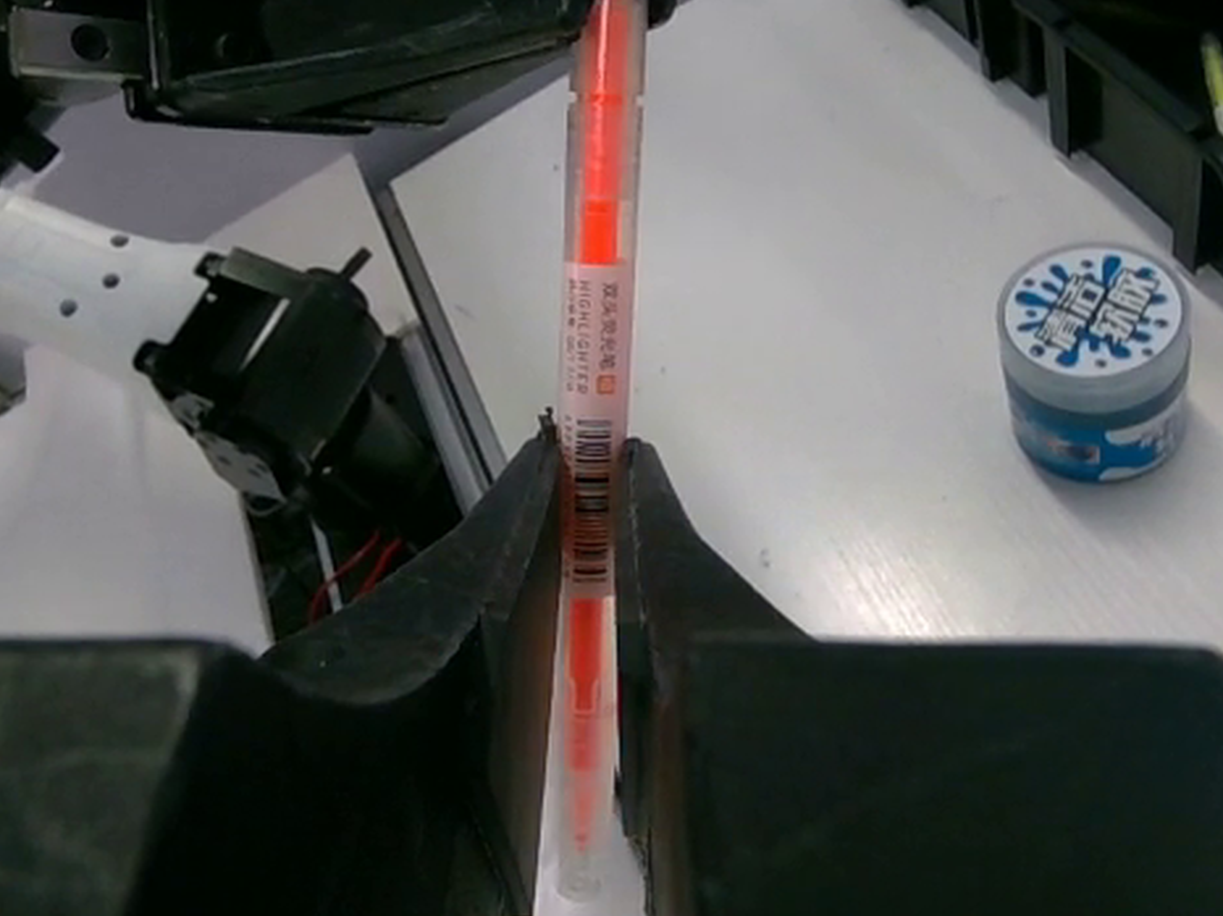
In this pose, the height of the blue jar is 7.0 cm.
